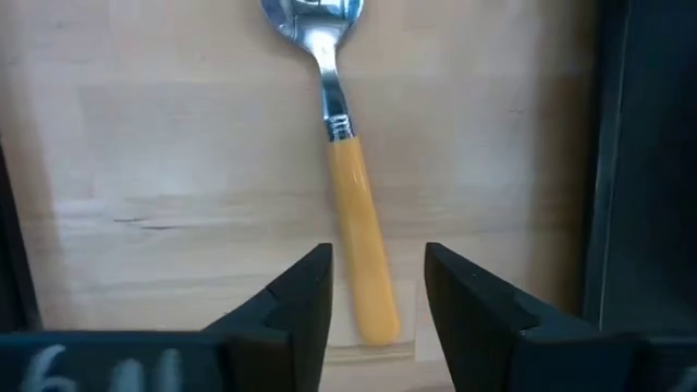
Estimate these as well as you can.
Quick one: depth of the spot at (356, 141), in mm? 149 mm
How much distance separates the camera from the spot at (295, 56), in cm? 14.4 cm
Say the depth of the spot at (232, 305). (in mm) 166 mm
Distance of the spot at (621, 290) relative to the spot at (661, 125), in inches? 3.2 in
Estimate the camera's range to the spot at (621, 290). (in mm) 173 mm
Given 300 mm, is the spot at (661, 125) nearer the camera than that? yes
